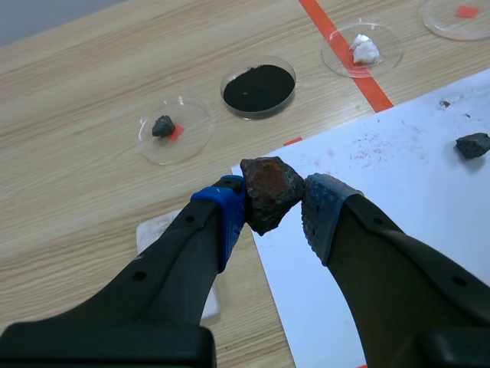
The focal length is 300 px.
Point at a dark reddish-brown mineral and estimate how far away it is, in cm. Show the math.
Position in the image: (274, 185)
Opposite edges: (249, 197), (304, 191)
Size in pixels = √((304 − 249)² + (197 − 191)²) = 55 px
Actual size ≈ 2.4 cm
Depth = focal length × actual size ÷ size in pixels = 300 × 2.4 ÷ 55 = 13.1 cm
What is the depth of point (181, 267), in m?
0.084
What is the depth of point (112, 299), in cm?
6.8
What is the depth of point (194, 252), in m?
0.092
